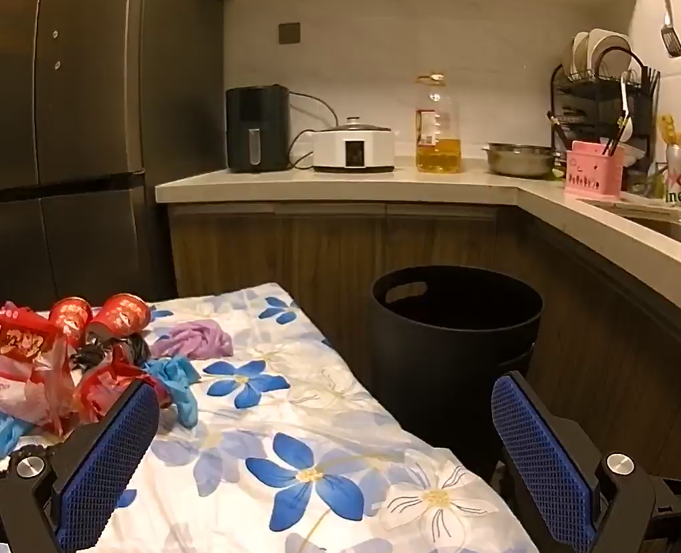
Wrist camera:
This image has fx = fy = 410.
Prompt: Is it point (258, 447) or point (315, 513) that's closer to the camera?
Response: Point (315, 513).

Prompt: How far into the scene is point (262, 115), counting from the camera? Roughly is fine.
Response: Estimated at 128 cm.

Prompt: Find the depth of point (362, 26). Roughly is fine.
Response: 135 cm, roughly.

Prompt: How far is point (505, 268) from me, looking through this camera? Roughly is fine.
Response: It's 104 cm away.

